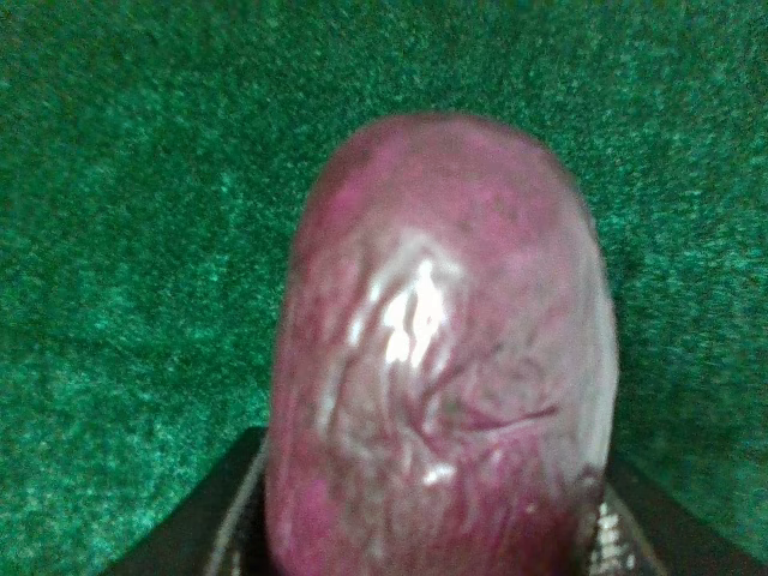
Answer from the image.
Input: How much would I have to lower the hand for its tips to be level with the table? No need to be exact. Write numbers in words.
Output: Thirteen centimetres
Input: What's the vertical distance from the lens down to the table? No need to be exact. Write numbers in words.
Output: Twenty-four centimetres
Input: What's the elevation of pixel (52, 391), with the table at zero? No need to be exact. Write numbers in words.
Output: Zero centimetres
